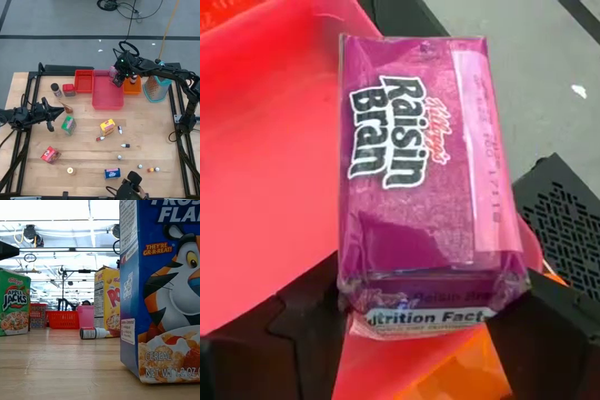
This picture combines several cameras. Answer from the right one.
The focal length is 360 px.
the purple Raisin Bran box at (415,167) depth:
8.1 cm.
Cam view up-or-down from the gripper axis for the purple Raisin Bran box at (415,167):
Up.
